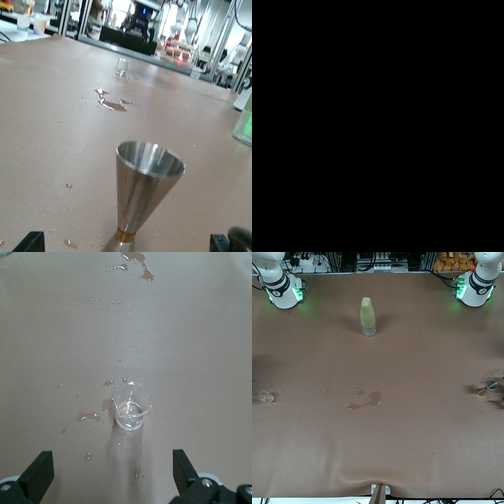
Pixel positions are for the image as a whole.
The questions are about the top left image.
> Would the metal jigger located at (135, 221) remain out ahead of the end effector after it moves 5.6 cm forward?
no
